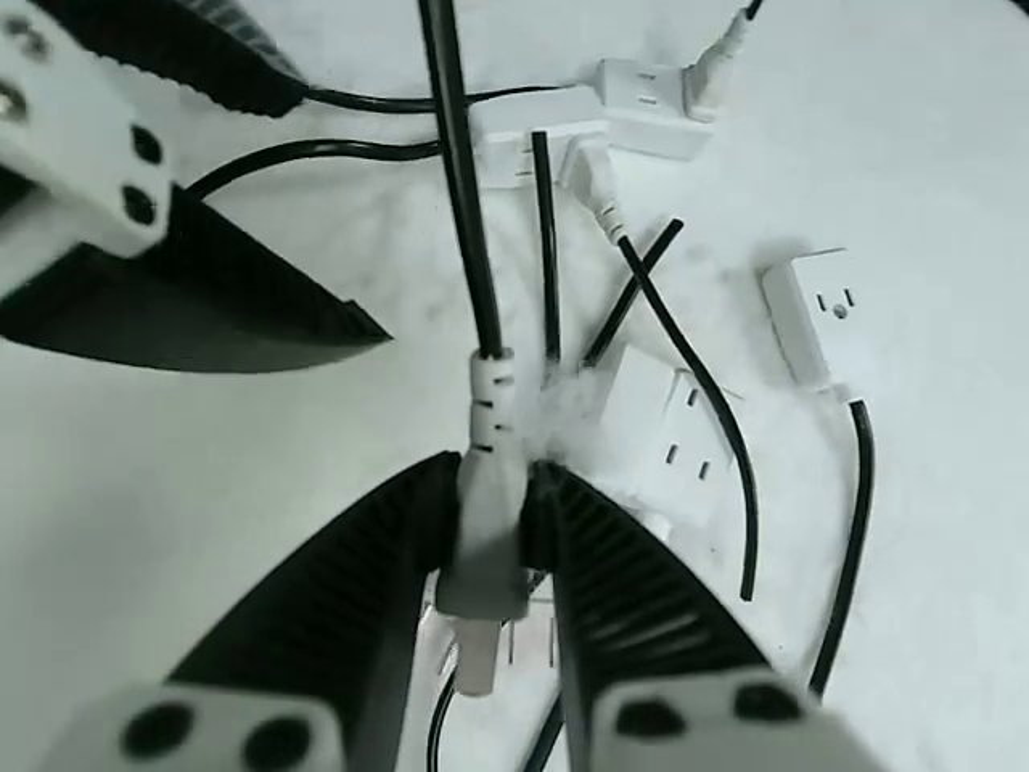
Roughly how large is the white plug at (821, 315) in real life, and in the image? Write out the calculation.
True size ≈ 5.5 cm
Edges: (803, 257), (848, 400)
Size in pixels = √((848 - 803)² + (400 - 257)²) = 150 px
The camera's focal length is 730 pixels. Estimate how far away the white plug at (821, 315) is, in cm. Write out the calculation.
Distance = focal length · true size / size in pixels = 730 · 5.5 / 150 = 26.8 cm
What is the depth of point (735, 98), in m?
0.318
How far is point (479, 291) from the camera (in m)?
0.118
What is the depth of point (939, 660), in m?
0.252
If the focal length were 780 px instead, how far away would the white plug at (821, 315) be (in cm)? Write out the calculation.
Distance = focal length · true size / size in pixels = 780 · 5.5 / 150 = 28.6 cm
